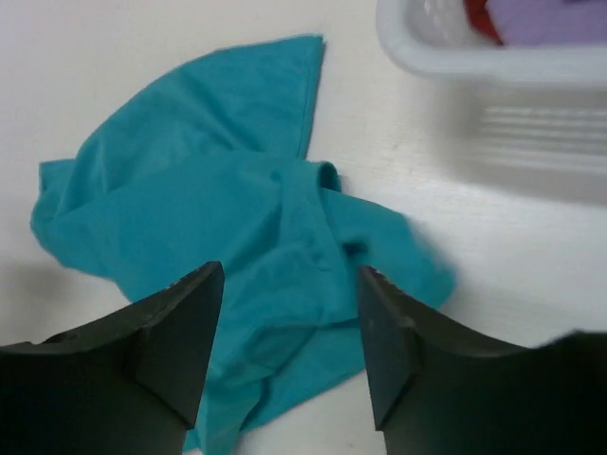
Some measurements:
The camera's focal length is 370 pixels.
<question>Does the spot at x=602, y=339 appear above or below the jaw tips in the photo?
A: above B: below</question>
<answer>B</answer>
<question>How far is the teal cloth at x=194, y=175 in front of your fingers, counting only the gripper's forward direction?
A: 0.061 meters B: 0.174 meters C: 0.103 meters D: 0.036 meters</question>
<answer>B</answer>
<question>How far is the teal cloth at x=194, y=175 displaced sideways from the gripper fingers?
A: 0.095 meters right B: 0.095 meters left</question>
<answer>B</answer>
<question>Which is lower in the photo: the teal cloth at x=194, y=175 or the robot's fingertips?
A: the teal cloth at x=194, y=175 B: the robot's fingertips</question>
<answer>B</answer>
